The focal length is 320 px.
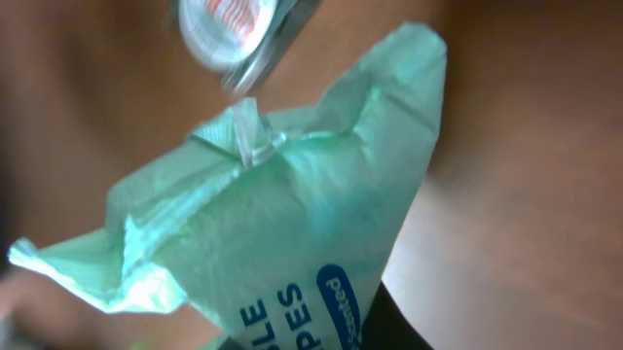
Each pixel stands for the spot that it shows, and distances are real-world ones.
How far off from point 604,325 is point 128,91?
0.338 metres

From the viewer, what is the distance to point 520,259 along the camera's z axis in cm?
16.3

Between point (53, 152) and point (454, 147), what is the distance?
1.255ft

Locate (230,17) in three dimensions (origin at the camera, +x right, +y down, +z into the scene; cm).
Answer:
(-4.1, -8.2, 16.5)

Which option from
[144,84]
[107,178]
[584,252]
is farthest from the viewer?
[107,178]

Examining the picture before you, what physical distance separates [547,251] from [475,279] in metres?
0.039

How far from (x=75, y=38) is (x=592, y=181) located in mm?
360

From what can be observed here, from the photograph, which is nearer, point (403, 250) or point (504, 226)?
point (504, 226)

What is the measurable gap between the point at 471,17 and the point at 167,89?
200 millimetres

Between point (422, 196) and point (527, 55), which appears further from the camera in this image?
point (422, 196)

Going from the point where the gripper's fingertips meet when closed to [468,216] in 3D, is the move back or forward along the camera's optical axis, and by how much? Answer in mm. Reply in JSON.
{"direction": "forward", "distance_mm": 73}

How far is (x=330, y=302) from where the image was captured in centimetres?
6.1

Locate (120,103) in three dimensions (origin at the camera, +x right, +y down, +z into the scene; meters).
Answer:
(-0.156, -0.058, 0.259)

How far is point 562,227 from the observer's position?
0.495ft

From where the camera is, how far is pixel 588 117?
134 mm

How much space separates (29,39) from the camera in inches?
11.22

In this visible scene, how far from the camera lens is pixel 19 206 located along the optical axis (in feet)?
1.328

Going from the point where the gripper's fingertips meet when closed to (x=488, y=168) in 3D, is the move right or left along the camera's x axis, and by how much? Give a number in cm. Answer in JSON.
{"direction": "right", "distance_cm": 9.0}

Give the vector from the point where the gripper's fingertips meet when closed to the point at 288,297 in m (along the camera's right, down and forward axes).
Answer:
(-0.004, -0.011, -0.035)

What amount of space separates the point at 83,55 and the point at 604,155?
1.154 feet

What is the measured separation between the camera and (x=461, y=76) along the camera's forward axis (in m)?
0.149

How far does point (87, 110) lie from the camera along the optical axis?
11.09 inches

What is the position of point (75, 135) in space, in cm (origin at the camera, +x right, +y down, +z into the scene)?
(-22.6, -3.7, 30.3)

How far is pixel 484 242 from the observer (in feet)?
0.553

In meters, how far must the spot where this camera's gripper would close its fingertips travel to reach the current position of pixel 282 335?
0.039

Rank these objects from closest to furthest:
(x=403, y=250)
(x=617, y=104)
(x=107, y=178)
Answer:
(x=617, y=104), (x=403, y=250), (x=107, y=178)

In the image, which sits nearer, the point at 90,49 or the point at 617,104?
the point at 617,104
